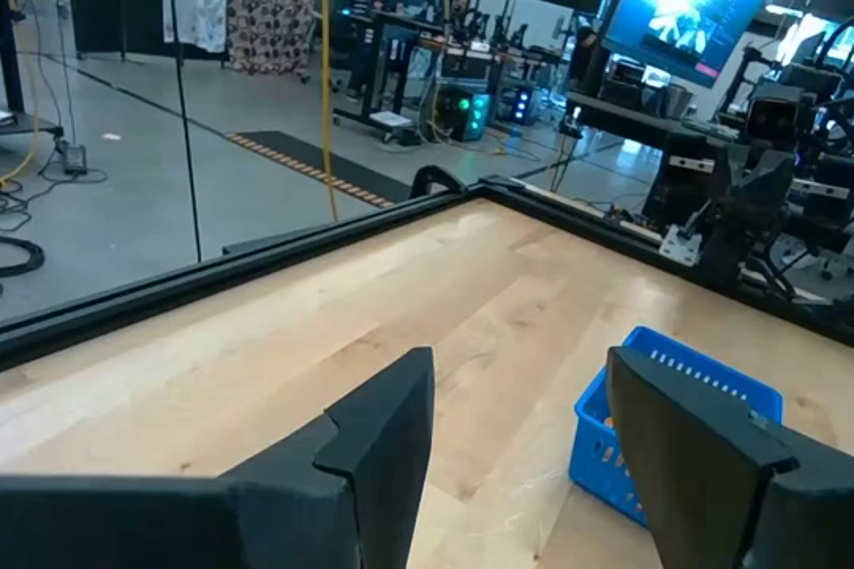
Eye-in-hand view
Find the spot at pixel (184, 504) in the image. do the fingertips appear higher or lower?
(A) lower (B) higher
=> (B)
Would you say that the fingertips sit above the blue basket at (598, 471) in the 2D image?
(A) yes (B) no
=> (A)
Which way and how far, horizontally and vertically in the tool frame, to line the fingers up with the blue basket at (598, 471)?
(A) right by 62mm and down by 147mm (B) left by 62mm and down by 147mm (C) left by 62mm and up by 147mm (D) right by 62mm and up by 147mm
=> (A)
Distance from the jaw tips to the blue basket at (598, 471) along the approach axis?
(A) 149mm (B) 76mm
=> (A)
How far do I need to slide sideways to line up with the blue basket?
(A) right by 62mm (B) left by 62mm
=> (A)
